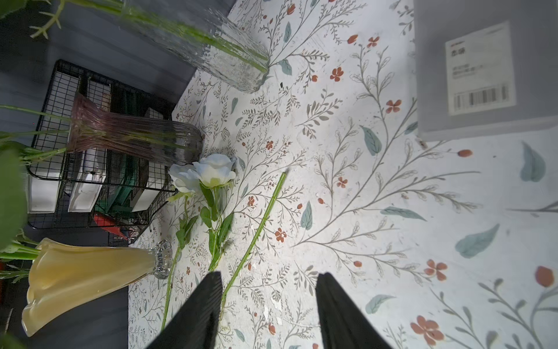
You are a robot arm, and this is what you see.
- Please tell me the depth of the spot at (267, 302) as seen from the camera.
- 0.273 meters or so.
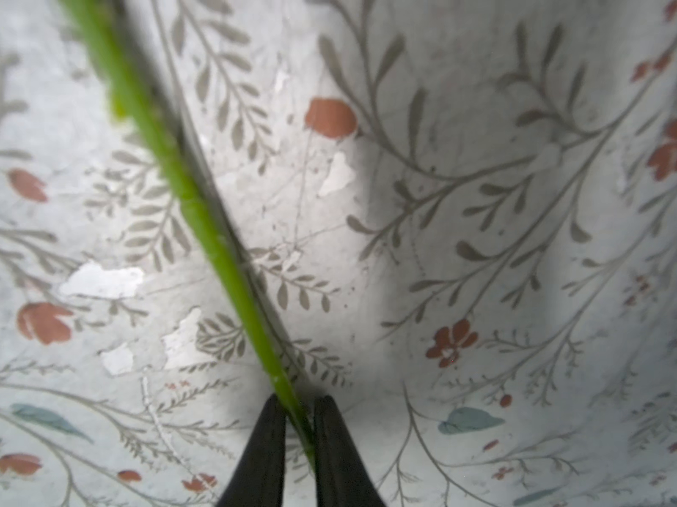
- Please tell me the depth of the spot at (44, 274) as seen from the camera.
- 0.054 meters or so.
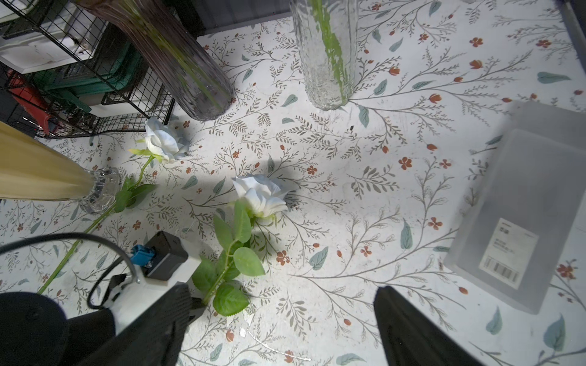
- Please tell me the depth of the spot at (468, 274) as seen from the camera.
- 0.208 meters or so.
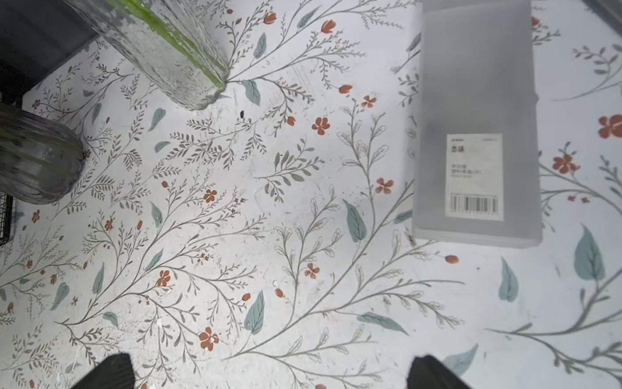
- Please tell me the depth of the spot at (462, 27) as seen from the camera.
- 0.246 meters or so.
